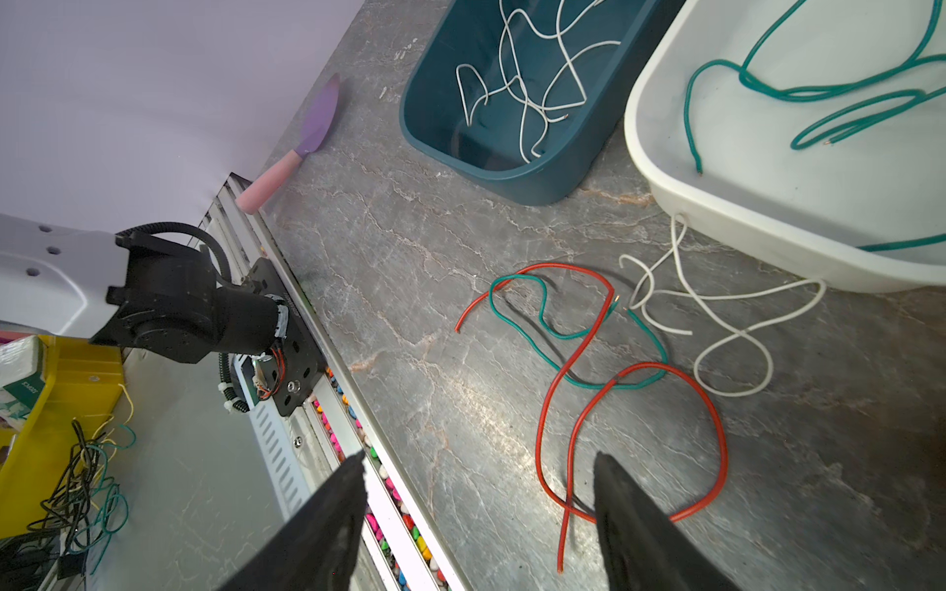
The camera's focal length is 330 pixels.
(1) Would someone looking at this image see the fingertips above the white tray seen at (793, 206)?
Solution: no
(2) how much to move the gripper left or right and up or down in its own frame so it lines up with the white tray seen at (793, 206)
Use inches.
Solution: 7.0 inches right, 1.6 inches up
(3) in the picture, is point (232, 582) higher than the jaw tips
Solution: no
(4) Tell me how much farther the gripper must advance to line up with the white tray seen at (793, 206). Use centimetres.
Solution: around 12.0 centimetres
